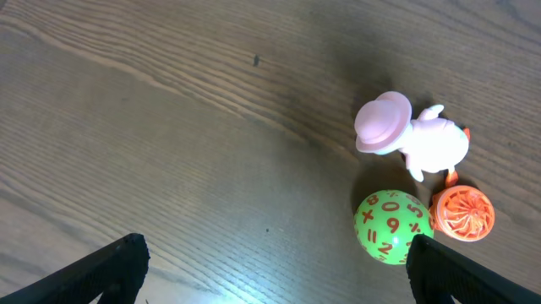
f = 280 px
Which way, right or left, should the pink toy at (431, 140) be pushed, as seen from the camera, to bring it to the middle of the picture?
Answer: left
If detections are sorted by top-left-origin y in ascending order, which comes first, the pink toy at (431, 140) or the green numbered ball at (391, 215)?
Answer: the pink toy
One statement says the pink toy at (431, 140) is right of the image centre; another says it is left. Which should be rejected, the second or the first?
Answer: the second
